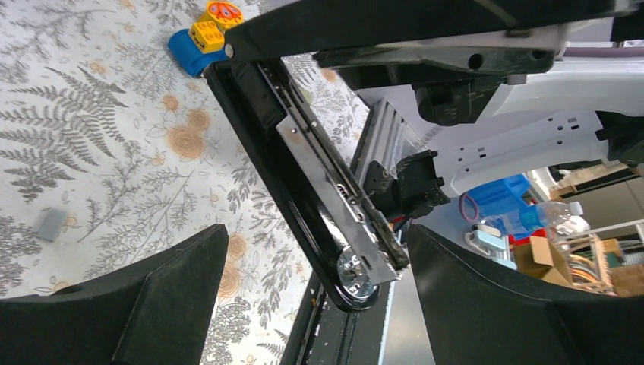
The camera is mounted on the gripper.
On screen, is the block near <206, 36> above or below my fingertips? The block near <206, 36> appears above the fingertips in the shot.
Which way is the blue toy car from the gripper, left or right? Looks like left.
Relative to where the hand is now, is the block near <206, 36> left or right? Left, that's it.
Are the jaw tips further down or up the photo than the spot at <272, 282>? The jaw tips are further up in the photo.
